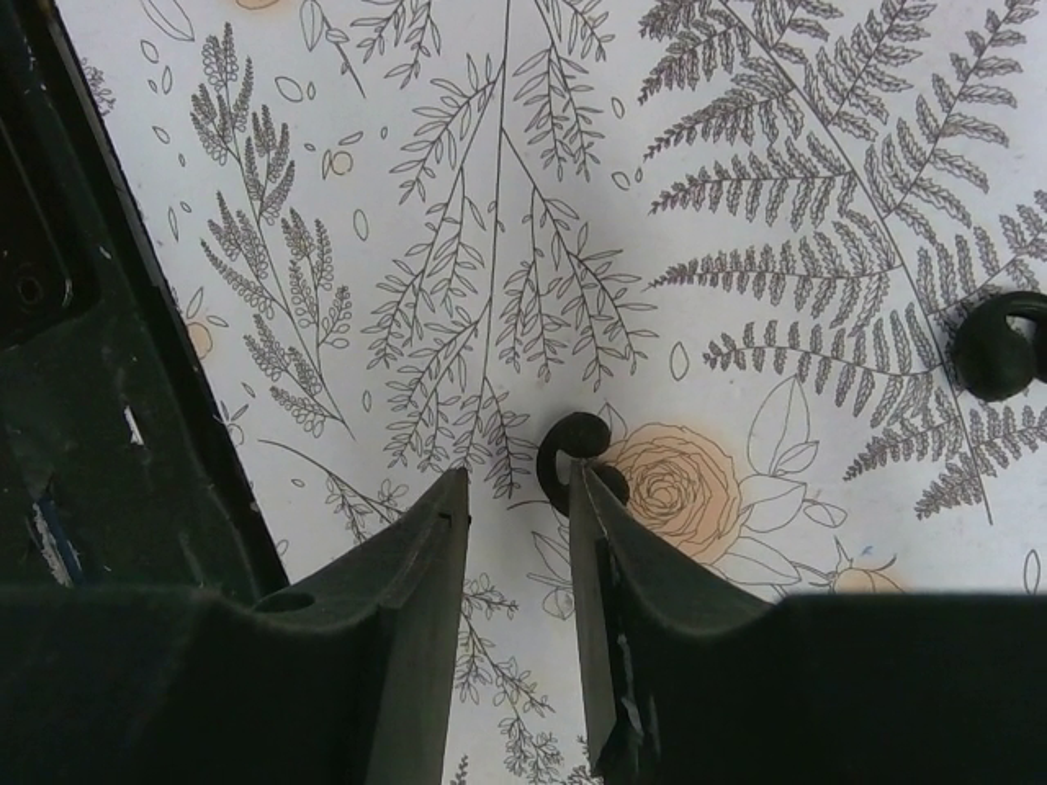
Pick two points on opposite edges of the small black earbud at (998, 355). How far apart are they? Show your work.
Actual size ≈ 2.3 cm
Endpoints: (998, 296), (998, 399)
Apparent size = 399 − 296 = 103 px
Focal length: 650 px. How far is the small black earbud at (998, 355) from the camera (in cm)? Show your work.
Distance = focal length × actual size / apparent size = 650 × 2.3 / 103 = 14.5 cm
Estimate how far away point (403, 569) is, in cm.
8.5
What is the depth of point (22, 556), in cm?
21.2
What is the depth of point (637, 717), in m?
0.061
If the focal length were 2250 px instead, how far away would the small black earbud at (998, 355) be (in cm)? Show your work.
Distance = focal length × actual size / apparent size = 2250 × 2.3 / 103 = 50.2 cm
